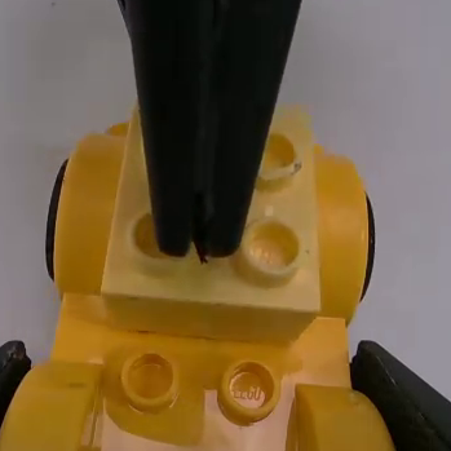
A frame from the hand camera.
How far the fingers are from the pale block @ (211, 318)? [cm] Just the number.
2.4

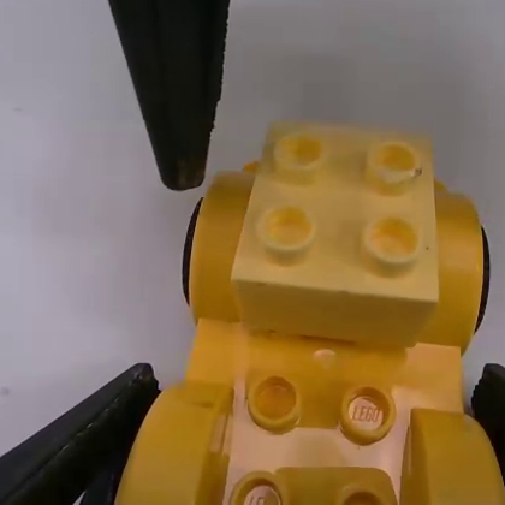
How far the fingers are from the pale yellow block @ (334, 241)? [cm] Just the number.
3.6

